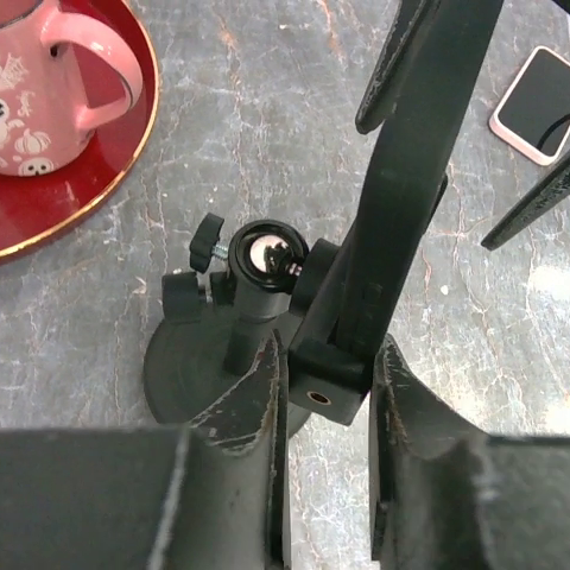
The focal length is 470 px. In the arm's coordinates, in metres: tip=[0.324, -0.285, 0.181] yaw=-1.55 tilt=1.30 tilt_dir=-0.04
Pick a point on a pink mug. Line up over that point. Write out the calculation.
Pink mug: at (25, 119)
Spot straight below the gripper: (337, 344)
Offset right in the picture ≈ -0.162 m
Offset up in the picture ≈ 0.151 m
Picture right, in the arm's axes = (cos(yaw), sin(yaw)) = (cos(-1.55), sin(-1.55)) = (0.021, -1.000)
Picture up, in the arm's axes = (-sin(yaw), cos(yaw)) = (1.000, 0.021)
Move = offset right * picture right + offset up * picture up = -0.162 * (0.021, -1.000) + 0.151 * (1.000, 0.021) = (0.148, 0.165) m
Target = tip + move = (0.324, -0.285) + (0.148, 0.165) = (0.472, -0.120) m
Distance to move = sqrt(0.148^2 + 0.165^2) = 0.222 m
Lined up before the move (within 0.02 m)? 0.222 >= 0.02, so no
